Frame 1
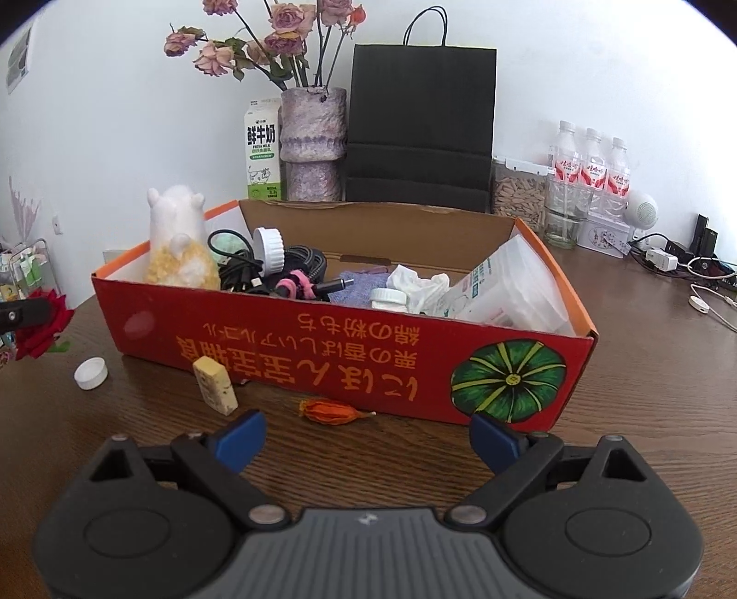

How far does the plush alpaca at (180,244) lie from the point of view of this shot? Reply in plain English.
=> Relative to the camera, the plush alpaca at (180,244) sits at a depth of 0.183 m.
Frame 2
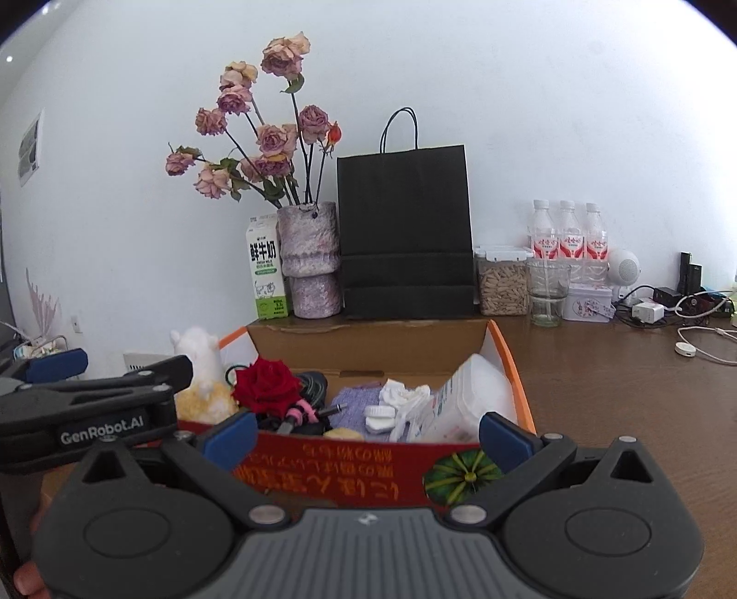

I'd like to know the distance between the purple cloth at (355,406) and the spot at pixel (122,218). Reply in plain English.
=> distance from the purple cloth at (355,406) to the spot at pixel (122,218) is roughly 1.102 m
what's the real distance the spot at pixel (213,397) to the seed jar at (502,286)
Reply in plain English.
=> From the spot at pixel (213,397) to the seed jar at (502,286) it is 0.539 m.
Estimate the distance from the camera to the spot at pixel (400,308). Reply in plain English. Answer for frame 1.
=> The depth at the spot at pixel (400,308) is 0.270 m.
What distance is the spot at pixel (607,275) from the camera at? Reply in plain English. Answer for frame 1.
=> The depth of the spot at pixel (607,275) is 0.413 m.
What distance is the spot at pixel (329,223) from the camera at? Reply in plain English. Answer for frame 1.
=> The z-distance from the camera to the spot at pixel (329,223) is 0.372 m.
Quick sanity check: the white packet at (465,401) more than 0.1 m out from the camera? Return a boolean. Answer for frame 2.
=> True
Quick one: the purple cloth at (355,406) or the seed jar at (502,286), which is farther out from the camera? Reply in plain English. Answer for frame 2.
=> Depth comparison of the seed jar at (502,286) and the purple cloth at (355,406): the farther is the seed jar.
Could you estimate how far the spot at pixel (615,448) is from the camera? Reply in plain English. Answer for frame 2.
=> The depth at the spot at pixel (615,448) is 0.071 m.
